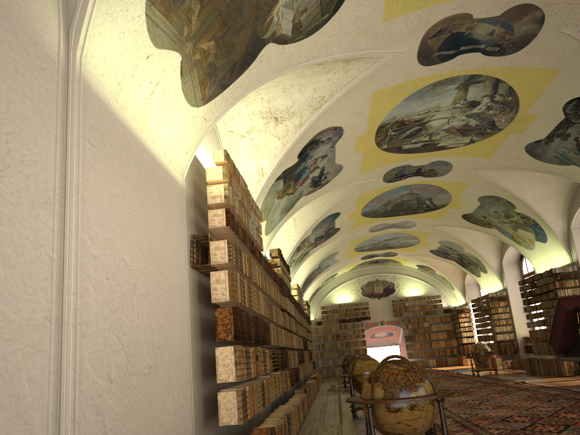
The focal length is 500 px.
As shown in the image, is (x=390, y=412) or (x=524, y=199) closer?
(x=390, y=412)

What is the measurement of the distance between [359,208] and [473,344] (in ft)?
56.3

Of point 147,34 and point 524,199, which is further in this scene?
point 524,199

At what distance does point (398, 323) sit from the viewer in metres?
35.7

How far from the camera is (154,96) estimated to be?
5.87 meters

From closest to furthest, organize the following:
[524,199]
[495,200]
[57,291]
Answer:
[57,291] < [524,199] < [495,200]

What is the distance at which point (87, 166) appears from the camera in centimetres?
428

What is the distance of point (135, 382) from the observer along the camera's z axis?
4.80 m

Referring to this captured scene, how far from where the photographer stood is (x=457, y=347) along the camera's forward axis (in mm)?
34841

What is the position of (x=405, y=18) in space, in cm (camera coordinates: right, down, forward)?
(212, -382, 920)

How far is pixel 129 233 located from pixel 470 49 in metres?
8.72

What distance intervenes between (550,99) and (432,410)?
32.4ft

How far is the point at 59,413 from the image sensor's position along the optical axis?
3.58 m

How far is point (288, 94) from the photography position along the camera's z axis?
10.5m

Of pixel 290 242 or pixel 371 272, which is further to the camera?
pixel 371 272

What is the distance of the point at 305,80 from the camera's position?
33.6 feet

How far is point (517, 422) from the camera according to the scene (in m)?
9.02

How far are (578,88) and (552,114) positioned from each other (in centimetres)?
134

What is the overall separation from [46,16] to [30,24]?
0.30 metres

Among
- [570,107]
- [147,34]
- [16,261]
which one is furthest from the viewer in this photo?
[570,107]

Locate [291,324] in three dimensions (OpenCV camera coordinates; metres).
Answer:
(0.07, 3.35, 17.40)

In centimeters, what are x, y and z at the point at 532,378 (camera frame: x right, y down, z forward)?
(890, 554, 1847)

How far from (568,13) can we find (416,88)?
3.39 m
